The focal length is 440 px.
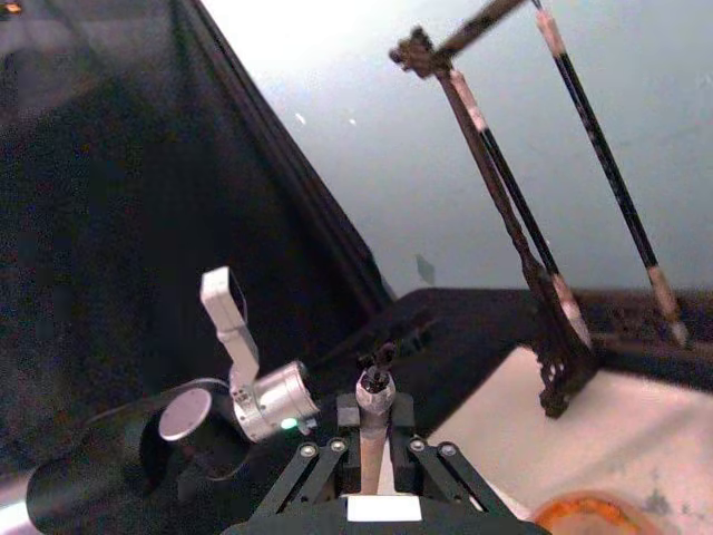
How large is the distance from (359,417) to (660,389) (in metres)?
0.348

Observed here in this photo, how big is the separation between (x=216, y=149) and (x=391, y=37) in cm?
52.3

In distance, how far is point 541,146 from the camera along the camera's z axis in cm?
52.2

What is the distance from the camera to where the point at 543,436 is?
401mm

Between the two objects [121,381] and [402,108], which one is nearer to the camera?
[402,108]

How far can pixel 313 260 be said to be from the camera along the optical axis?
1057mm

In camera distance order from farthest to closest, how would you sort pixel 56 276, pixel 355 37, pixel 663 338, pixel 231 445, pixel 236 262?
pixel 236 262 > pixel 56 276 > pixel 355 37 > pixel 231 445 > pixel 663 338

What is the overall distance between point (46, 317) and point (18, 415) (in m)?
0.177

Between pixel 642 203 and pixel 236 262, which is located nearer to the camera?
pixel 642 203

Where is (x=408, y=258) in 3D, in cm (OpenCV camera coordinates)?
(11.7, -2.1, 95.0)

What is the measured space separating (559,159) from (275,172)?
2.245 feet

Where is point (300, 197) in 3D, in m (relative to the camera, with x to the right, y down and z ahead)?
(-0.129, -0.168, 1.050)

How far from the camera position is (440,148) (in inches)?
26.20

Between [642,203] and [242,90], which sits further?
[242,90]

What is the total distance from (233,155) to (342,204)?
0.275 metres

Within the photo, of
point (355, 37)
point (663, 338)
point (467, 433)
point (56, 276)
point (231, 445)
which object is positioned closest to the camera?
point (663, 338)

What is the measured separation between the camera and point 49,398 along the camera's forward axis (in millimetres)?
801

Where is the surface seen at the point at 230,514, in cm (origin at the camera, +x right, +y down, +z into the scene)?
(-16.6, 33.0, 58.3)

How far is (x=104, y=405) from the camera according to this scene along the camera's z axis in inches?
32.97

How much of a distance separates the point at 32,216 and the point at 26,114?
200 mm

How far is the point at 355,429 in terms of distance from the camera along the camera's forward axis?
0.144 m

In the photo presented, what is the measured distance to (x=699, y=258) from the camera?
0.450 meters

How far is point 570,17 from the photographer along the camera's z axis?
414 millimetres
